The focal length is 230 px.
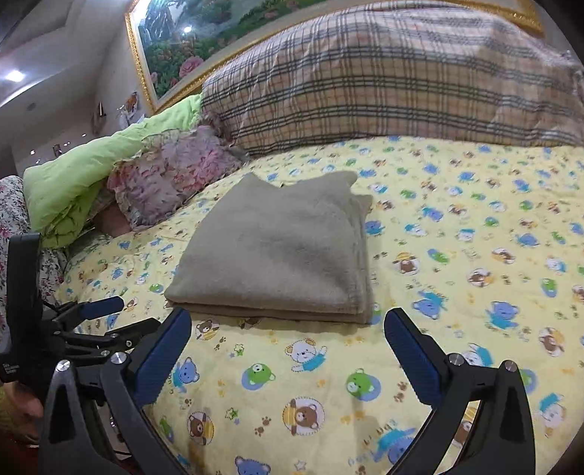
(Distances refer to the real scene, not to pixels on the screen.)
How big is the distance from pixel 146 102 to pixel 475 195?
1.797 meters

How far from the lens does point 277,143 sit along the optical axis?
2.201ft

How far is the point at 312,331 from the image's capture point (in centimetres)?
19.6

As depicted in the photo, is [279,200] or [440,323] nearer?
[440,323]

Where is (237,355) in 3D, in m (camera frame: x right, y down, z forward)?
(-0.049, 0.108, 0.188)

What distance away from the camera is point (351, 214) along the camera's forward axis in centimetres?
26.5

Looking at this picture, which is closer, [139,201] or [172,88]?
[139,201]

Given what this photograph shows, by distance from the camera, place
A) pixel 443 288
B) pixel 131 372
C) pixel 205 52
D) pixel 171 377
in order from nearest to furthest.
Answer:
1. pixel 131 372
2. pixel 171 377
3. pixel 443 288
4. pixel 205 52

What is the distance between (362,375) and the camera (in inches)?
5.84

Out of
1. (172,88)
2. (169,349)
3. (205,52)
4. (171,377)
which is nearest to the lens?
(169,349)

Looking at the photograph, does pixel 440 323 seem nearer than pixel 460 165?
Yes

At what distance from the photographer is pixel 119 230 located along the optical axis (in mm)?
565

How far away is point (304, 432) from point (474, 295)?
0.196 m

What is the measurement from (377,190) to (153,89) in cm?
154.3

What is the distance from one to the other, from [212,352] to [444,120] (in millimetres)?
633

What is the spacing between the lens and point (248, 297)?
8.04 inches

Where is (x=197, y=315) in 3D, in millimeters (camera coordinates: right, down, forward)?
(-110, 91, 245)

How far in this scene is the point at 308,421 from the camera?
125 millimetres

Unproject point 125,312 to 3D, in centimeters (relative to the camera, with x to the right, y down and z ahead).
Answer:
(-26.0, 11.5, 27.8)

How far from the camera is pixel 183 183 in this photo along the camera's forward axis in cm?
61.9

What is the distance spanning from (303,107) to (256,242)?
473 millimetres

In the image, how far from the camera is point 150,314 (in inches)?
10.45

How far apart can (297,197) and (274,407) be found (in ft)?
0.823
